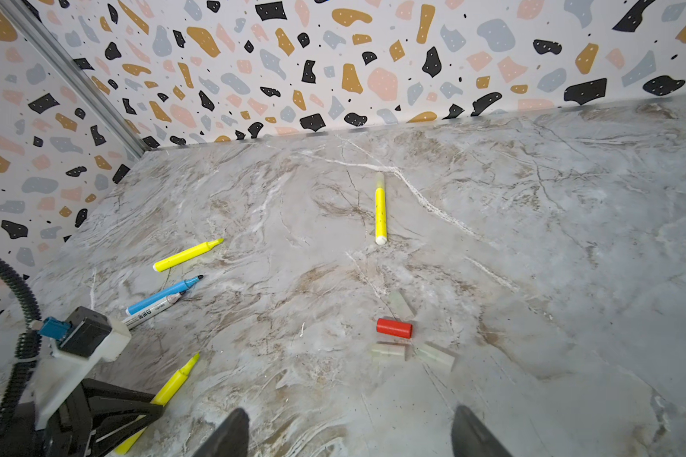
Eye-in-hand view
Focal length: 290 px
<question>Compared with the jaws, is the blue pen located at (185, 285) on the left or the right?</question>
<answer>left</answer>
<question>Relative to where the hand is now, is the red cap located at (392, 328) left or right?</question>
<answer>right</answer>
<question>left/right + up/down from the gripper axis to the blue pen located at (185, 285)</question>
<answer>24.6 centimetres left, 14.8 centimetres down</answer>
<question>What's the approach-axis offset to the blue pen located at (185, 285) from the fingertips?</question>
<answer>around 31.7 centimetres</answer>
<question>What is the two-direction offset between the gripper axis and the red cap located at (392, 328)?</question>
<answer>5.0 centimetres right, 12.4 centimetres down</answer>
